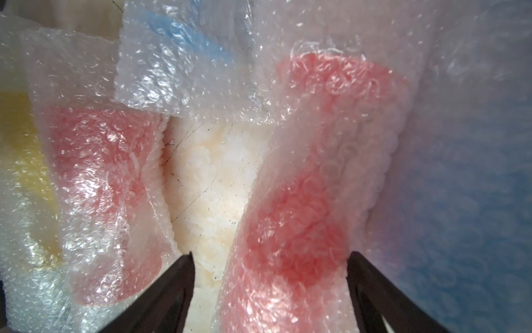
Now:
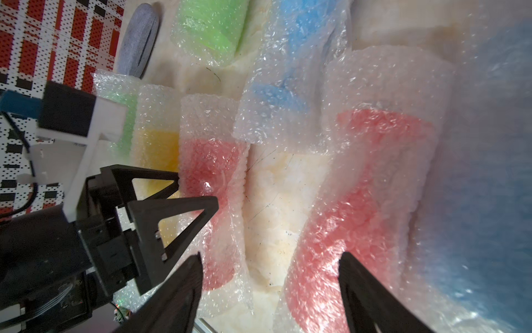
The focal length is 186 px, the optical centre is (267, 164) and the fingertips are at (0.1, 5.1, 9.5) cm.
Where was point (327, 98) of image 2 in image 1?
[258, 36]
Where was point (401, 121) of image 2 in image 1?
[362, 73]
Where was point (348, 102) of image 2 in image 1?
[285, 41]
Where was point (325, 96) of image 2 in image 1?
[256, 34]
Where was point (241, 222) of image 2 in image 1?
[167, 210]
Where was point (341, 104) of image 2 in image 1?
[276, 45]
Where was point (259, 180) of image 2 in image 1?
[192, 159]
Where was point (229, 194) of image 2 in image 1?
[146, 180]
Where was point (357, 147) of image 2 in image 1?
[301, 117]
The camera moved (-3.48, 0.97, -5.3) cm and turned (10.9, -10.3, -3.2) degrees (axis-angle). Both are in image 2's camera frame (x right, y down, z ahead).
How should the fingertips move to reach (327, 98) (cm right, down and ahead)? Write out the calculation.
Same point in image 1: (258, 36)
Lens distortion: small
Without the rotation = (258, 36) rotated by (-10.9, 10.3, 3.2) degrees = (296, 82)
Disparity in x = 296 - 327 = -31 px
Pixels from centre = 296 - 267 = 29 px
Depth = (focal length * move right - pixels from centre * move ahead) / disparity = (186 * (-3.48) - 29 * (-5.3)) / (-31) = (-647.28 - (-153.7)) / (-31) = -493.58 / (-31) = 15.9 cm
Right of the camera: about 5.1 cm
Down from the camera: about -5.2 cm
From the fingertips = (right, down, depth) - fingertips = (5.1, -5.2, 15.9) - (0.1, 5.1, 9.5) = (5.0, -10.3, 6.4) cm
Would closing now pinch that exact spot? no
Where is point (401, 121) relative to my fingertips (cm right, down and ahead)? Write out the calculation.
Same point in image 1: (362, 73)
Lens distortion: small
Without the rotation = (362, 73) rotated by (-10.9, 10.3, 3.2) degrees = (404, 112)
Disparity in y = 112 - 121 = -9 px, too small to triangulate
Estimated depth: about 13.8 cm
Right of the camera: about 9.9 cm
Down from the camera: about -2.9 cm
From the fingertips = (right, down, depth) - fingertips = (9.9, -2.9, 13.8) - (0.1, 5.1, 9.5) = (9.8, -8.0, 4.3) cm
Would closing now pinch that exact spot? no
